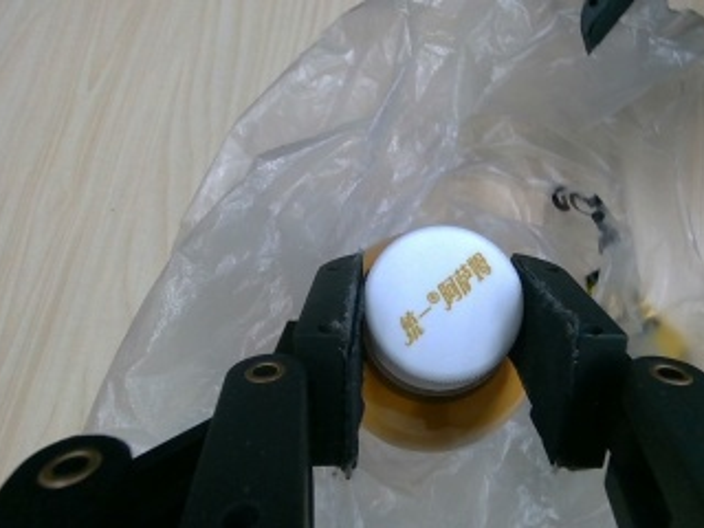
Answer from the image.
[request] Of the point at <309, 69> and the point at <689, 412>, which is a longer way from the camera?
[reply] The point at <309, 69>
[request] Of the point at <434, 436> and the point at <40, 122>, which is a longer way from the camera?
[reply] The point at <40, 122>
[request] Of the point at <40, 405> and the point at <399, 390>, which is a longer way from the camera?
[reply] The point at <40, 405>
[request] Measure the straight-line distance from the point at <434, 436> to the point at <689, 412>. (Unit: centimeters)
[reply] Approximately 4.9 cm
